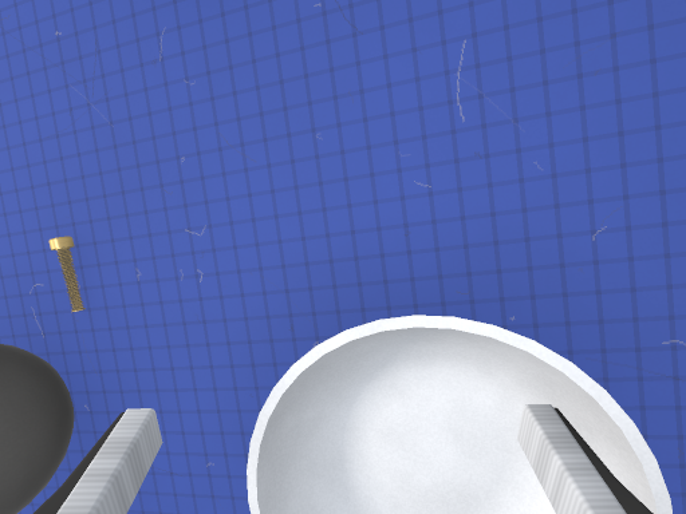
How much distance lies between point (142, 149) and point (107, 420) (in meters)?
0.112

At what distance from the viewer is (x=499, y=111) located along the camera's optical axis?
0.380 ft

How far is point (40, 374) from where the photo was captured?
144mm

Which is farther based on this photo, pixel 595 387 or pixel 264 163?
pixel 264 163

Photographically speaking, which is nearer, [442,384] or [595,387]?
[595,387]

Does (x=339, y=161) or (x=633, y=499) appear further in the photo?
(x=339, y=161)

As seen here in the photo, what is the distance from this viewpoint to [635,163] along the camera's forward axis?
109 mm

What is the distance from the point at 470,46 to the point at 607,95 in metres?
0.040

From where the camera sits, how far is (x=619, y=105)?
0.355 ft

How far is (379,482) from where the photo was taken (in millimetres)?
133

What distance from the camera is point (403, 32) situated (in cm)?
12.0

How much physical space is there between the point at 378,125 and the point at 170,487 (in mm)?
161

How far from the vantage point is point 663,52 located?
104 mm

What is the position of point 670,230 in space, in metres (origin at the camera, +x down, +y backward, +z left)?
(-0.007, -0.108, -0.090)

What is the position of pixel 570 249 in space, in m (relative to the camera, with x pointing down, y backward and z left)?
(-0.002, -0.115, -0.066)

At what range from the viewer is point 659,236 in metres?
0.109

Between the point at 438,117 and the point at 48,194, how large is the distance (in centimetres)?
15.4
